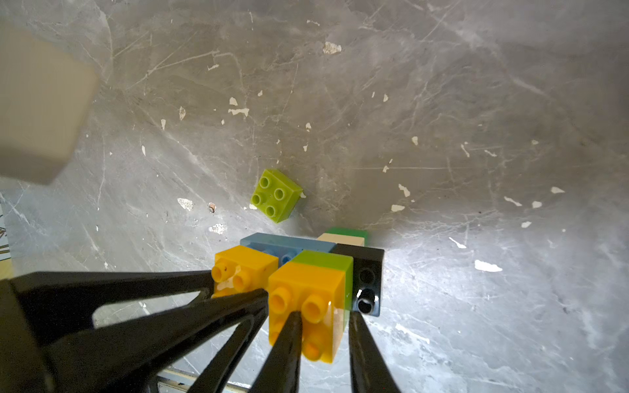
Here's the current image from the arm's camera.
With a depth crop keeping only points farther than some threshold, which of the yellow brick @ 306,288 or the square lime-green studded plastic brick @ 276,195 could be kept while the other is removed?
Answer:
The square lime-green studded plastic brick
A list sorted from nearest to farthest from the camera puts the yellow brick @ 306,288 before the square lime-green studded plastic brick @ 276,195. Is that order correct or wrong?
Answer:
Correct
